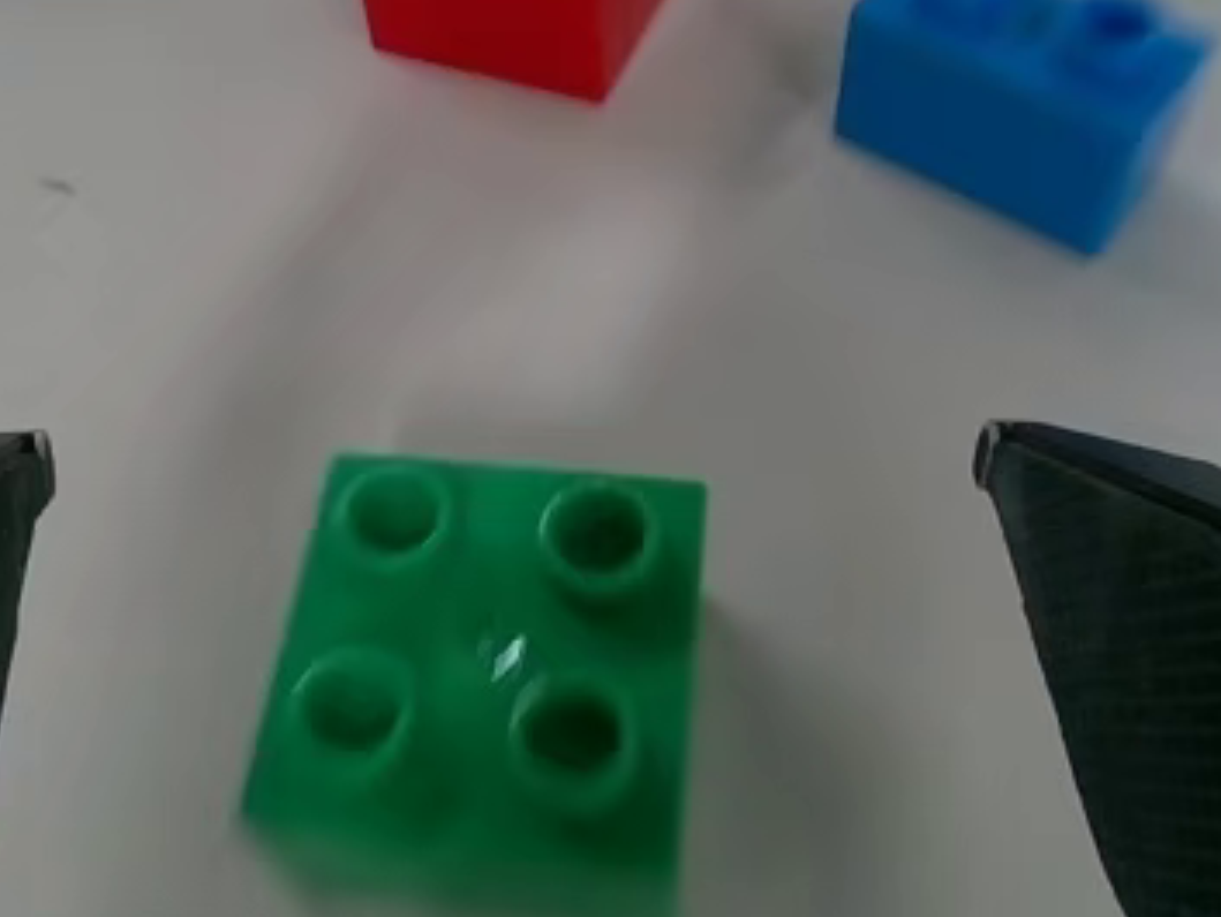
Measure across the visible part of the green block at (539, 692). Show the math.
True size ~ 3.1 cm
Edge pixels: (273, 666), (693, 708)
Apparent size = sqrt((693 - 273)**2 + (708 - 666)**2) = 422 px
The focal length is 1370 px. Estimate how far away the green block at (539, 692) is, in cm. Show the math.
Distance from the camera = focal length * true size / apparent size = 1370 * 3.1 / 422 = 10.1 cm
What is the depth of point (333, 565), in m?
0.107
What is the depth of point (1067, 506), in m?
0.091
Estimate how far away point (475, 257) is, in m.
0.152
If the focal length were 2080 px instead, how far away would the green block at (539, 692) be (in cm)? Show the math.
Distance from the camera = focal length * true size / apparent size = 2080 * 3.1 / 422 = 15.3 cm
